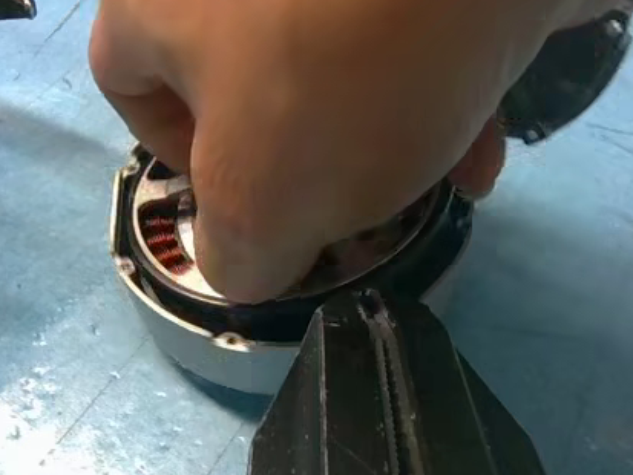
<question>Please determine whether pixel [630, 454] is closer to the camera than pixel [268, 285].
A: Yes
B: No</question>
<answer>B</answer>
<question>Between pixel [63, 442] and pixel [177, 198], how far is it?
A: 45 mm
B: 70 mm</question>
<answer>B</answer>
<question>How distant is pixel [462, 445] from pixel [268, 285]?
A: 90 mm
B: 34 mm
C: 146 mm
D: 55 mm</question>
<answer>D</answer>
